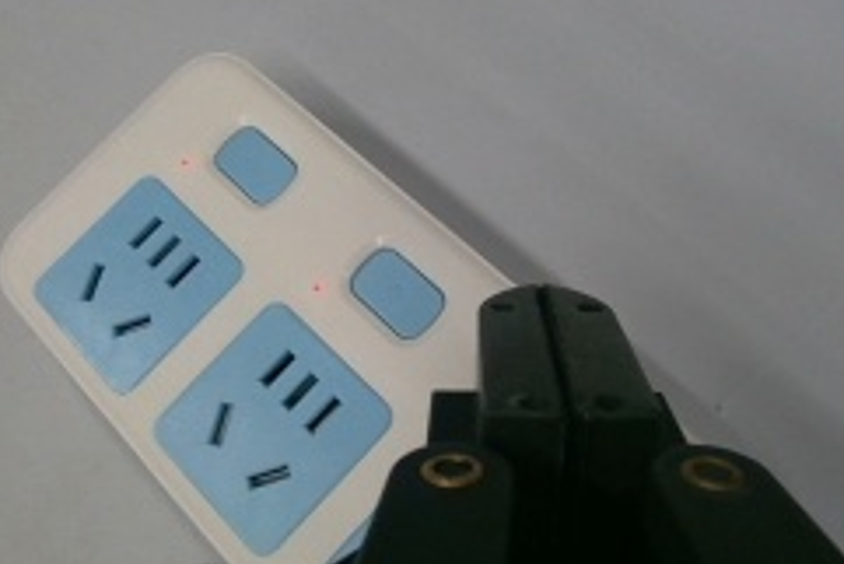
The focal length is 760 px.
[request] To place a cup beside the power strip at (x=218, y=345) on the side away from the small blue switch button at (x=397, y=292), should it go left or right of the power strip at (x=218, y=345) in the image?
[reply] Left.
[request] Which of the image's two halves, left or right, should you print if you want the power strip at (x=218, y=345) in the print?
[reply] Left.
